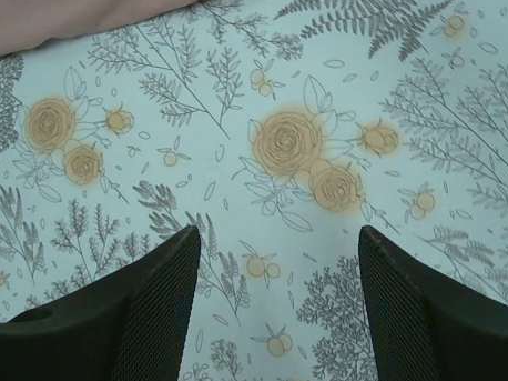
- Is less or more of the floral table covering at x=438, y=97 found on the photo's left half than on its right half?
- Less.
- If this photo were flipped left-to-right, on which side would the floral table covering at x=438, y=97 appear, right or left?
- Left.
